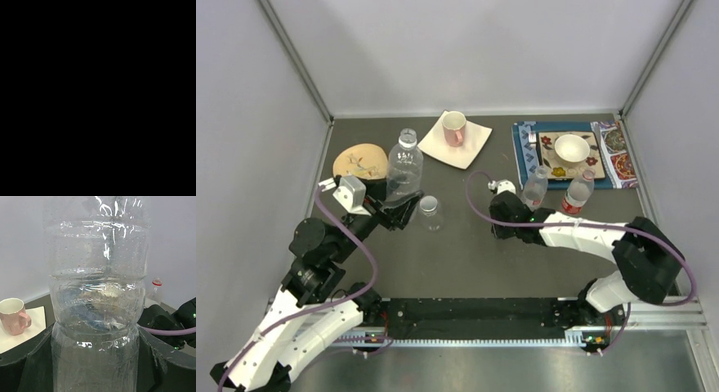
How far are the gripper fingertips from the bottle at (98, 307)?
5.1 centimetres.
